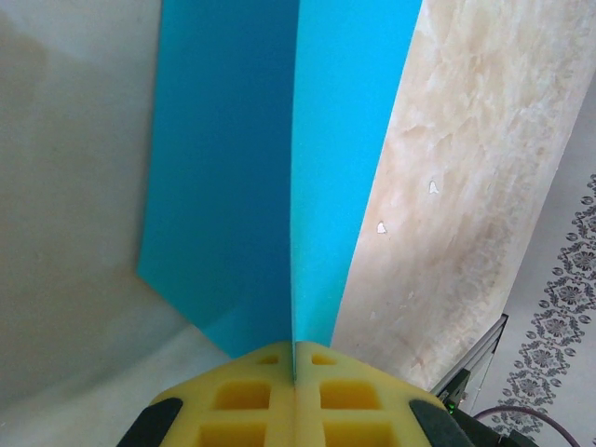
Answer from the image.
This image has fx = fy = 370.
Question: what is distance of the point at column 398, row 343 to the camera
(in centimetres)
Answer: 24.9 cm

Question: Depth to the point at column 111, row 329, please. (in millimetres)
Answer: 88 mm

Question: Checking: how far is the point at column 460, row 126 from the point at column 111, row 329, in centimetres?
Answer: 19.9 cm

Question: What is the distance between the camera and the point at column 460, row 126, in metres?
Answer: 0.205 m

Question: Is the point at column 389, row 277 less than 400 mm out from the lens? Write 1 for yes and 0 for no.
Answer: 1

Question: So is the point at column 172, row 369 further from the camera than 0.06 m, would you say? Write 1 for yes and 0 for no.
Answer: 1

